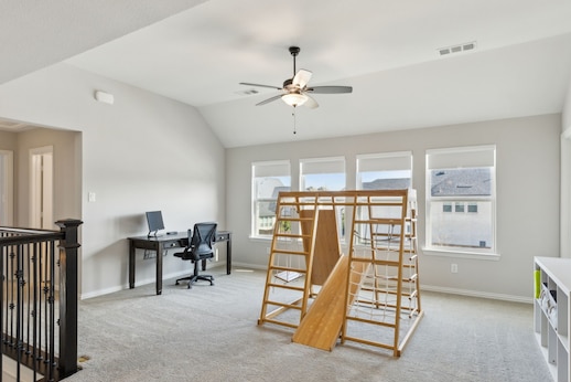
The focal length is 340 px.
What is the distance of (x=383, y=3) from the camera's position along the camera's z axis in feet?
9.31

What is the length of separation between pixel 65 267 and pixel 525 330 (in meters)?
4.25

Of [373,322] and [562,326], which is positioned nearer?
[562,326]

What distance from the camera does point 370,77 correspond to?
15.0 ft

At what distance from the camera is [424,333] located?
3.31m

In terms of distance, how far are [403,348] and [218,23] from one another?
3461 millimetres

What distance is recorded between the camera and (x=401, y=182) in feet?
17.2

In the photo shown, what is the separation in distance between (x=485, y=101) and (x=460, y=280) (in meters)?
2.50

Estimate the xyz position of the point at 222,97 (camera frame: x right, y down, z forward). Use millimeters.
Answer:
(-1039, -1539, 5672)

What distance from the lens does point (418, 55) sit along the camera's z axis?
3859 mm

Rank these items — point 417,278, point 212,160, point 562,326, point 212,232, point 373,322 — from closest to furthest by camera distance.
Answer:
point 562,326
point 373,322
point 417,278
point 212,232
point 212,160

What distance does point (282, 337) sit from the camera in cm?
327

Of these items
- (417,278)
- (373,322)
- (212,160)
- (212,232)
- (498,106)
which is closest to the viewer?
(373,322)

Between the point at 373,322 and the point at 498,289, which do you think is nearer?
the point at 373,322

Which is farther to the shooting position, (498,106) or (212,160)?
(212,160)

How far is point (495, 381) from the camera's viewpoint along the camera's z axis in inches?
94.8

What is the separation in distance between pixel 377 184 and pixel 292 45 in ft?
8.96

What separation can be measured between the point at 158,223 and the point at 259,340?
2867 mm

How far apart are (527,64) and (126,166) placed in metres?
5.43

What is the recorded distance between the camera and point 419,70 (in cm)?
422

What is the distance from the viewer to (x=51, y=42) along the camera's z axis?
2522 millimetres

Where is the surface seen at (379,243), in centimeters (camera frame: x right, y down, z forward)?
(145, 80, 506)

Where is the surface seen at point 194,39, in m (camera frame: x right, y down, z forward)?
(-0.94, -1.57, 3.59)
